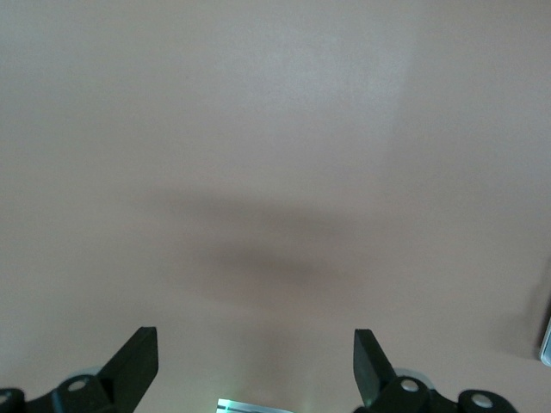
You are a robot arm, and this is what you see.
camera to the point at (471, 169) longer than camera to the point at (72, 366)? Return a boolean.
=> False
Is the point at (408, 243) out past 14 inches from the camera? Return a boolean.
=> True
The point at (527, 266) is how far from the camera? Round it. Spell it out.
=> Twenty-two inches.
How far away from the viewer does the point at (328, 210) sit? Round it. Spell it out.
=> Twenty-one inches.
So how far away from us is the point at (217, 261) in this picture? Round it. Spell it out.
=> Twenty-two inches.
